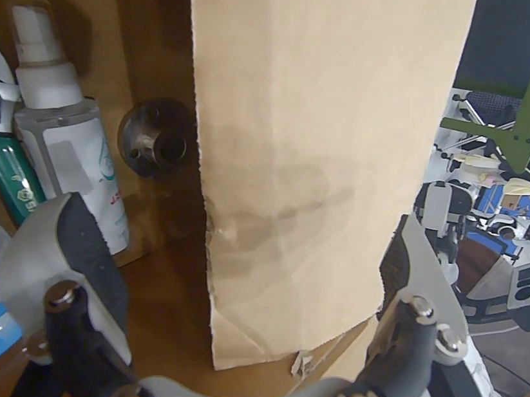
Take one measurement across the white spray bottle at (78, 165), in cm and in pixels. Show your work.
True span ≈ 13.1 cm
Opposite edges: (12, 20), (118, 252)
Span in pixels = √((118 − 12)² + (252 − 20)²) = 255 px
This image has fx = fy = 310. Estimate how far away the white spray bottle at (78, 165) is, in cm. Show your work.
Distance from the camera = focal length × true span ÷ span in pixels = 310 × 13.1 ÷ 255 = 15.9 cm
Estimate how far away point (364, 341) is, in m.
0.201
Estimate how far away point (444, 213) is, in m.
0.308
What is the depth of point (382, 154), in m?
0.135
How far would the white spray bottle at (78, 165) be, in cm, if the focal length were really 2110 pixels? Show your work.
Distance from the camera = focal length × true span ÷ span in pixels = 2110 × 13.1 ÷ 255 = 108.4 cm
